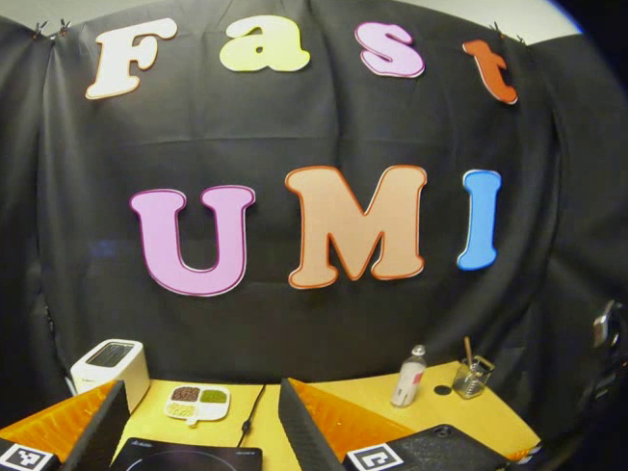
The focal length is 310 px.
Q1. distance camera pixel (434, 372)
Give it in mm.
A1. 808 millimeters

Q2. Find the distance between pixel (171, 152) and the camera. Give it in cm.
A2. 65.2 centimeters

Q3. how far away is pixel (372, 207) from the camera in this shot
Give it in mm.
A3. 728 millimeters

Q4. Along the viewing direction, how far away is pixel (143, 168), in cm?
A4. 64.4 centimeters

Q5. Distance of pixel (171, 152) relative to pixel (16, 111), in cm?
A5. 54.2 centimeters

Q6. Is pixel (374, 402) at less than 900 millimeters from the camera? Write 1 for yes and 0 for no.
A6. 1

